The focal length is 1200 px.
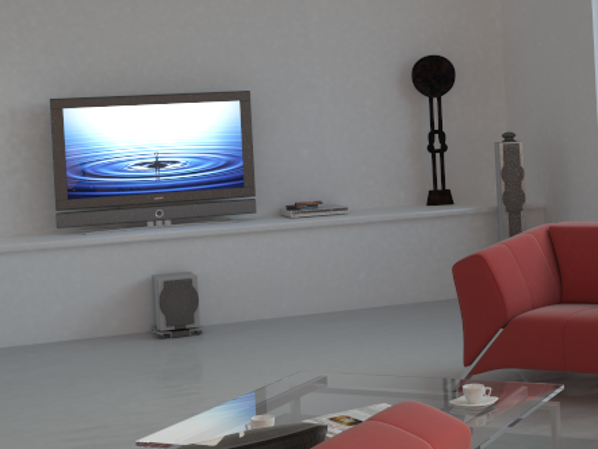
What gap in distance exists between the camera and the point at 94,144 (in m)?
8.31

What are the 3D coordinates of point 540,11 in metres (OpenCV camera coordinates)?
(1.75, -1.55, 8.54)

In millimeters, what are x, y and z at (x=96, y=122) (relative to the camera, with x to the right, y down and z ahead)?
(-1363, -699, 8298)

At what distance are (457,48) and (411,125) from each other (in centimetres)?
71

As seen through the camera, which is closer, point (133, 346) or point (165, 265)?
point (133, 346)

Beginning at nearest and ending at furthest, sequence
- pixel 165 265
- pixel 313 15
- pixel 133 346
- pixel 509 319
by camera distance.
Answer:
pixel 509 319 → pixel 133 346 → pixel 165 265 → pixel 313 15

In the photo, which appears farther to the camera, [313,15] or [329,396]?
[313,15]

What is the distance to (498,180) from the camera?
8424mm

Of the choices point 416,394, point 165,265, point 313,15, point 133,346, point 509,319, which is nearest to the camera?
point 416,394

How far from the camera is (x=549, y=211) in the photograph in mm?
8675

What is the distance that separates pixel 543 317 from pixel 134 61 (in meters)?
4.17

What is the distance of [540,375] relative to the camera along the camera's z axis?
19.8 feet

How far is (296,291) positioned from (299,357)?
1484 millimetres

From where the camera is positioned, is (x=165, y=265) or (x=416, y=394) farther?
(x=165, y=265)

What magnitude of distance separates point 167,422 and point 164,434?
4.62 feet

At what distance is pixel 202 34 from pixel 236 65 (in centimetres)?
33

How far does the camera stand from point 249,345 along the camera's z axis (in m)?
7.39

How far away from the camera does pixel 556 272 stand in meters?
6.04

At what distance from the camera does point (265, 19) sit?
878cm

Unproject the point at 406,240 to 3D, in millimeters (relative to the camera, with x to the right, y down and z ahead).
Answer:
(765, 111, 8527)

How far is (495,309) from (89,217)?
144 inches

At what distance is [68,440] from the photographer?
5.47 metres

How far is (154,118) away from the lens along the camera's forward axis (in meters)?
8.39
